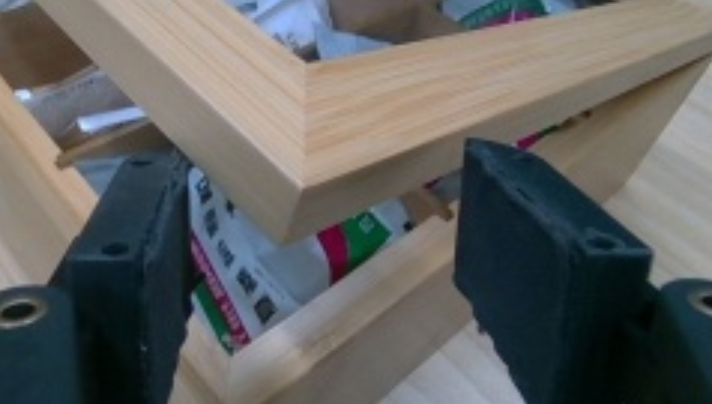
Quick check: how far is the box wall seen at (339, 375) from pixel (453, 393)?
A: 3.0 inches
B: 5.6 inches
C: 19.1 inches
D: 10.3 inches
A
From where this photo was taken, how far away is the box wall seen at (339, 375)?
A: 9.8 inches
B: 15.5 inches
C: 6.3 inches
D: 24.4 inches
C
How much further away from here is pixel (453, 393) than pixel (213, 225)?
A: 2.3 inches
B: 4.4 inches
C: 8.6 inches
D: 1.2 inches
A
